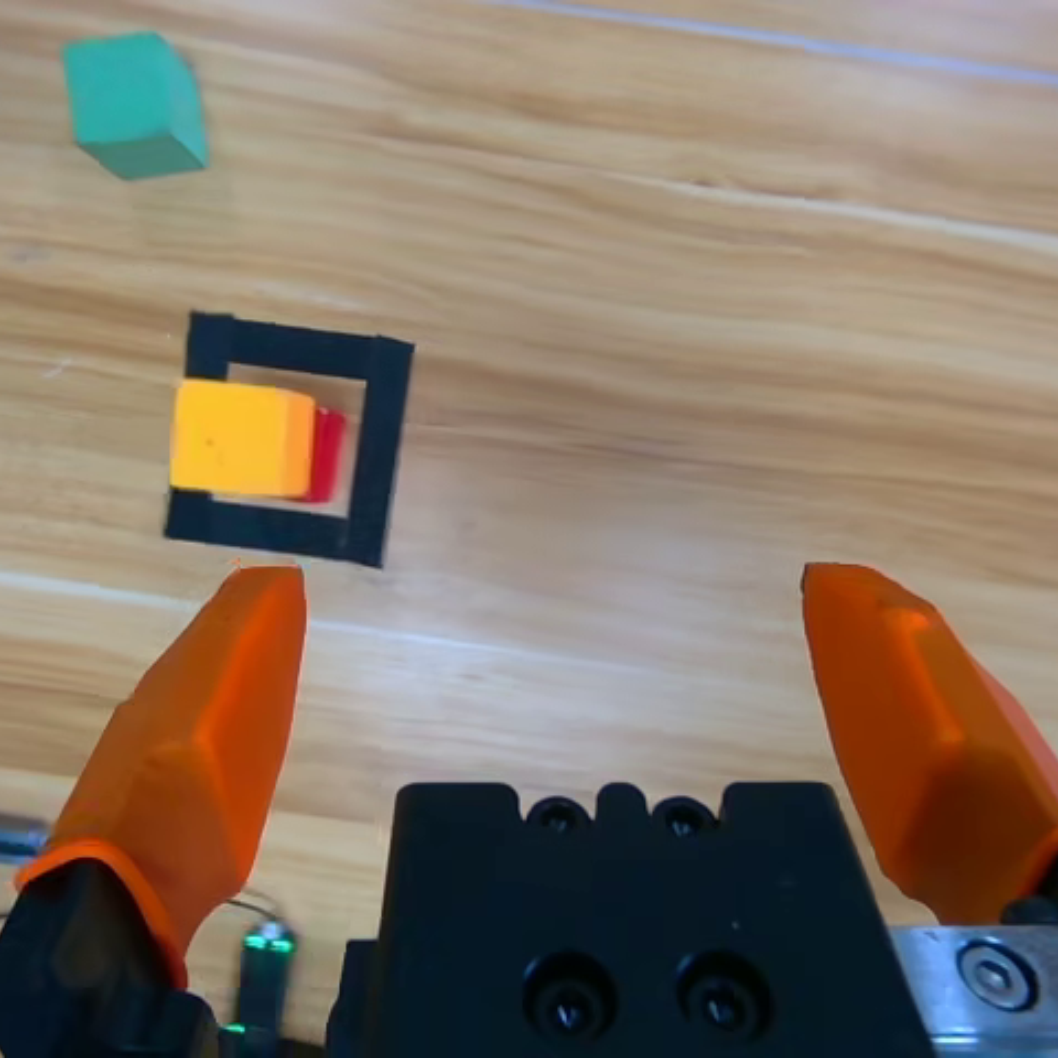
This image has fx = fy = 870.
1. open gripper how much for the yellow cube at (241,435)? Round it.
5 centimetres
